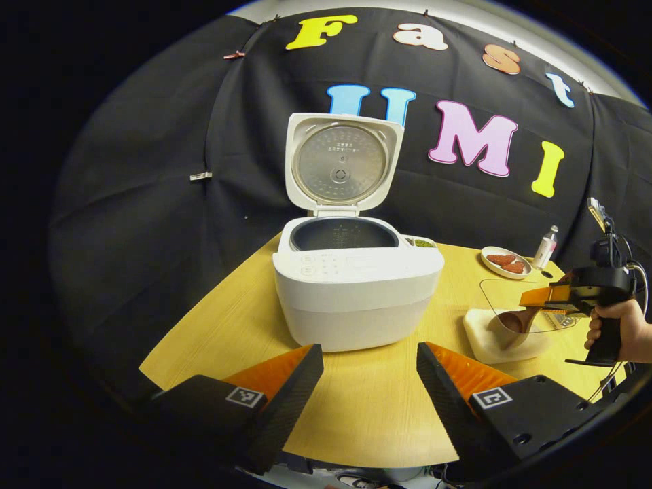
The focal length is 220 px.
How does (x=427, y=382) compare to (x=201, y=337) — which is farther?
(x=201, y=337)

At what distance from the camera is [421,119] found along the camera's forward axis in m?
0.60

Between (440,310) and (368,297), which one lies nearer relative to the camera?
(368,297)

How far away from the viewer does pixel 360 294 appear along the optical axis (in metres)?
0.23

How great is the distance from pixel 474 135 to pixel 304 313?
0.84 m

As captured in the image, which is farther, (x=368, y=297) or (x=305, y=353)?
(x=368, y=297)

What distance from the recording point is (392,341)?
30.2 centimetres

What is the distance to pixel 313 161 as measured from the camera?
0.42m

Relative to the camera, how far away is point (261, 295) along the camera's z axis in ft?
1.46

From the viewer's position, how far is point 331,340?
0.27 meters

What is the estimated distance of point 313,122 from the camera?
36.3 cm

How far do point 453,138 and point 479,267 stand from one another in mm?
532

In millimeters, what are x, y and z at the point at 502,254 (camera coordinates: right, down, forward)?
(650, 40, 612)

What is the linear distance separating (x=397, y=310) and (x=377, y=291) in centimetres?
5.5

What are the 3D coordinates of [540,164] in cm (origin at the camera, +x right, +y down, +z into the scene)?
(83.5, -39.4, 48.6)

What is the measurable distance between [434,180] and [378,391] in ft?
2.48

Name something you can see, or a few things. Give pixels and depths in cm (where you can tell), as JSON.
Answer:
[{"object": "pale wood-grain table", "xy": [373, 407], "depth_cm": 20.4}, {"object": "glossy white plastic rice cooker", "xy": [357, 292], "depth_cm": 23.1}, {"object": "dark round pot", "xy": [343, 234], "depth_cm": 48.9}, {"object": "brown wooden spoon", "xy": [519, 319]}]

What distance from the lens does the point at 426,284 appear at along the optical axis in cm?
23.9
